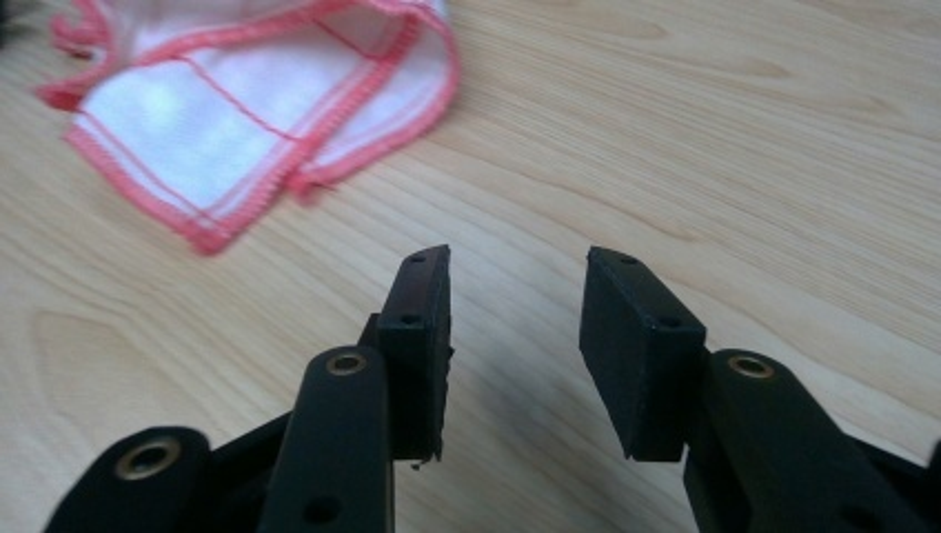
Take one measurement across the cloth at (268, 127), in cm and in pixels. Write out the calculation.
Actual span ≈ 11.4 cm
Edge pixels: (72, 127), (431, 127)
Apparent span = 431 − 72 = 359 px
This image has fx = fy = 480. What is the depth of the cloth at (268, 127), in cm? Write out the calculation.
Distance = focal length × actual span / apparent span = 480 × 11.4 / 359 = 15.2 cm
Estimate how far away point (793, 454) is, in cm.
5.3
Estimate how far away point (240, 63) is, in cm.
17.1
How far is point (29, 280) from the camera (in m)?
0.146
